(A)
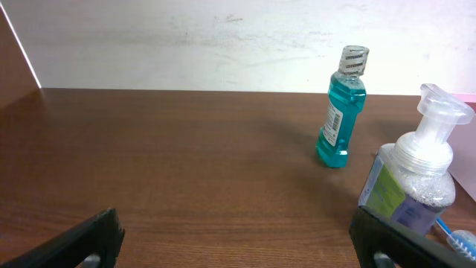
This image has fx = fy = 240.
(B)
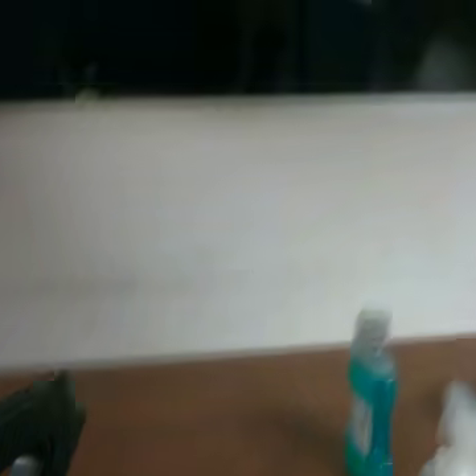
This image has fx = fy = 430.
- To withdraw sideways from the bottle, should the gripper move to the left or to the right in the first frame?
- Left
